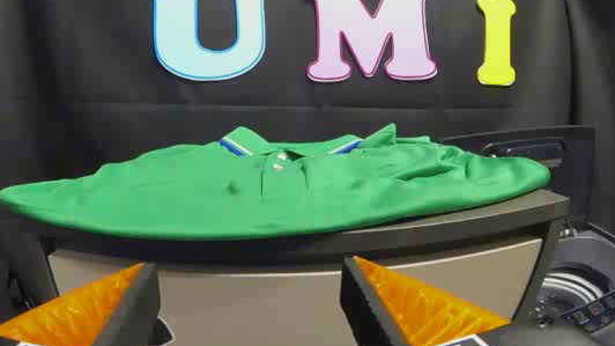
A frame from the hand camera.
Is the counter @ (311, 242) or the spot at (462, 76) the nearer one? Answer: The counter @ (311, 242)
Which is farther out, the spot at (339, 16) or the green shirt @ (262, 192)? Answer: The spot at (339, 16)
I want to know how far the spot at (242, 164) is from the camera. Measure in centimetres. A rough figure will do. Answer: 35 centimetres
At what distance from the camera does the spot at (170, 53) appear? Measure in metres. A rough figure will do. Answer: 0.83 metres
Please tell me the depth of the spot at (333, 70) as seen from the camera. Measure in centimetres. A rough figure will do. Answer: 94 centimetres
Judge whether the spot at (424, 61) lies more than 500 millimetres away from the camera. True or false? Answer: True
